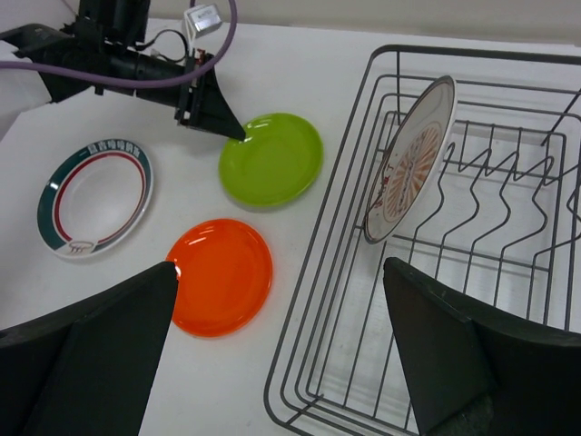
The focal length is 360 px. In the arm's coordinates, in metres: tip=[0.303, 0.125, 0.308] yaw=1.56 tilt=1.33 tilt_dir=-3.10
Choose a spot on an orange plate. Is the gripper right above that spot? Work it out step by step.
Orange plate: at (222, 261)
Where the gripper would land: (345, 347)
Offset right in the image ≈ -0.149 m
Offset up in the image ≈ 0.110 m
Image right, in the arm's axes = (cos(yaw), sin(yaw)) = (cos(1.56), sin(1.56)) = (0.011, 1.000)
Image up, in the arm's axes = (-sin(yaw), cos(yaw)) = (-1.000, 0.011)
Move = offset right · image right + offset up · image up = -0.149 · (0.011, 1.000) + 0.110 · (-1.000, 0.011) = (-0.112, -0.148) m
New position = tip + move = (0.303, 0.125) + (-0.112, -0.148) = (0.191, -0.023) m
Length of the move = √((-0.112)² + (-0.148)²) = 0.186 m
Lined up (within 0.02 m)? 0.186 ≥ 0.02, so no
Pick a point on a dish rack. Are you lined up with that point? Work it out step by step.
Dish rack: at (491, 231)
Where the gripper would land: (345, 347)
Offset right in the image ≈ 0.177 m
Offset up in the image ≈ 0.118 m
Image right, in the arm's axes = (cos(yaw), sin(yaw)) = (cos(1.56), sin(1.56)) = (0.011, 1.000)
Image up, in the arm's axes = (-sin(yaw), cos(yaw)) = (-1.000, 0.011)
Move = offset right · image right + offset up · image up = 0.177 · (0.011, 1.000) + 0.118 · (-1.000, 0.011) = (-0.116, 0.178) m
New position = tip + move = (0.303, 0.125) + (-0.116, 0.178) = (0.187, 0.303) m
Length of the move = √((-0.116)² + 0.178²) = 0.212 m
Lined up (within 0.02 m)? 0.212 ≥ 0.02, so no
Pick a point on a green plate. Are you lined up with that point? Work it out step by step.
Green plate: at (267, 168)
Where the gripper would land: (345, 347)
Offset right in the image ≈ -0.090 m
Offset up in the image ≈ 0.240 m
Image right, in the arm's axes = (cos(yaw), sin(yaw)) = (cos(1.56), sin(1.56)) = (0.011, 1.000)
Image up, in the arm's axes = (-sin(yaw), cos(yaw)) = (-1.000, 0.011)
Move = offset right · image right + offset up · image up = -0.090 · (0.011, 1.000) + 0.240 · (-1.000, 0.011) = (-0.241, -0.087) m
New position = tip + move = (0.303, 0.125) + (-0.241, -0.087) = (0.062, 0.038) m
Length of the move = √((-0.241)² + (-0.087)²) = 0.256 m
Lined up (within 0.02 m)? 0.256 ≥ 0.02, so no
